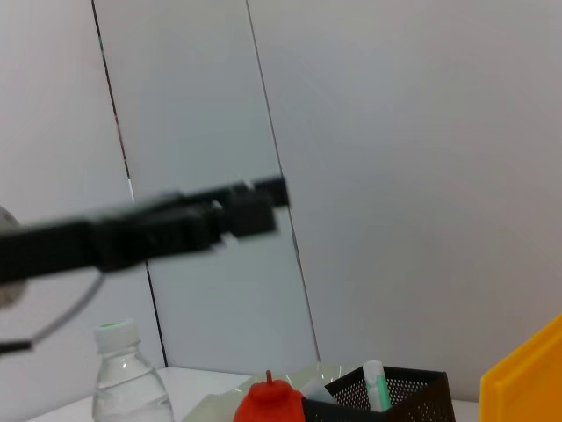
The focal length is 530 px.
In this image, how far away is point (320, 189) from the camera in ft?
2.21

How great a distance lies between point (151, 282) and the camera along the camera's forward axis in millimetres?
1006

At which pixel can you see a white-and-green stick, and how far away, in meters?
(375, 386), 0.378 meters

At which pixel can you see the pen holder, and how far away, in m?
[405, 400], 0.322 m

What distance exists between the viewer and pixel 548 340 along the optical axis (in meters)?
0.36

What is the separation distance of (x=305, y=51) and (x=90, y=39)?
0.51 m

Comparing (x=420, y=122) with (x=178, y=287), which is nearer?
(x=420, y=122)

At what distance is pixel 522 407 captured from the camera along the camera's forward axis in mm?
305

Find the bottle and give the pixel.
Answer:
[124, 377]

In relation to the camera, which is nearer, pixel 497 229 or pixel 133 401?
pixel 133 401

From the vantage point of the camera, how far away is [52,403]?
874 millimetres

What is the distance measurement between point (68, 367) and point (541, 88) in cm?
81.5

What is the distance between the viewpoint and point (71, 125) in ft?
3.08

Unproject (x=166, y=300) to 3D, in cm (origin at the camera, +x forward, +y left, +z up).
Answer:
(97.8, 22.1, -16.1)

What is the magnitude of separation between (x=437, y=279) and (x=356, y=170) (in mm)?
154

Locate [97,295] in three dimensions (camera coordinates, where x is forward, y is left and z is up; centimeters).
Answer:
(94.1, 33.4, -14.7)

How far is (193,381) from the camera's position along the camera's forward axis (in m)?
0.87

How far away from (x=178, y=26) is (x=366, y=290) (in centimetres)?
49.2

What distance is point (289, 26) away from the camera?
66.4 cm
